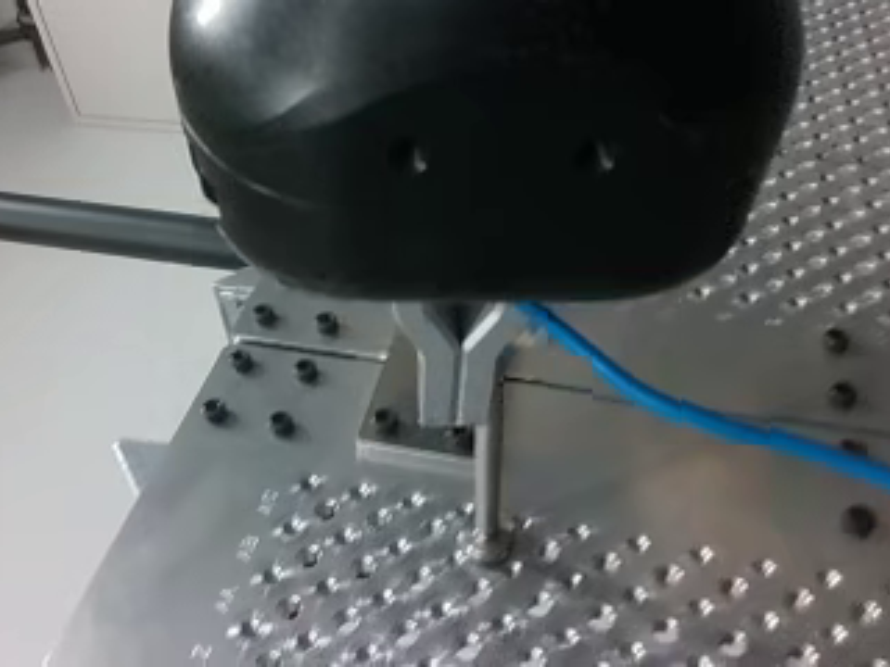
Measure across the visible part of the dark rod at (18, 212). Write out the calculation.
True span ≈ 2.7 cm
Endpoints: (15, 240), (20, 196)
Span in the image = √((20 - 15)² + (240 - 196)²) = 44 px
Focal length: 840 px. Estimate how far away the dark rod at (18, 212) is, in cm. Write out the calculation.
Depth = focal length · true span / span in the image = 840 · 2.7 / 44 = 51.5 cm
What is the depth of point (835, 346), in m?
0.350
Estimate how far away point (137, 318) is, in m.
1.493
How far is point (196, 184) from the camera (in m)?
1.709
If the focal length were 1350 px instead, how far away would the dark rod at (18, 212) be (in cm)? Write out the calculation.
Depth = focal length · true span / span in the image = 1350 · 2.7 / 44 = 82.8 cm
